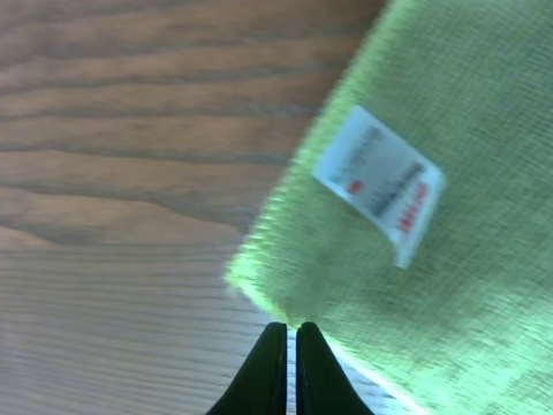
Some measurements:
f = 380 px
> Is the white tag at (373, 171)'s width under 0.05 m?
Yes.
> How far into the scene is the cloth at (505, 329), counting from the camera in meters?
About 0.092 m.
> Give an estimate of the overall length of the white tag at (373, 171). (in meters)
Roughly 0.032 m.
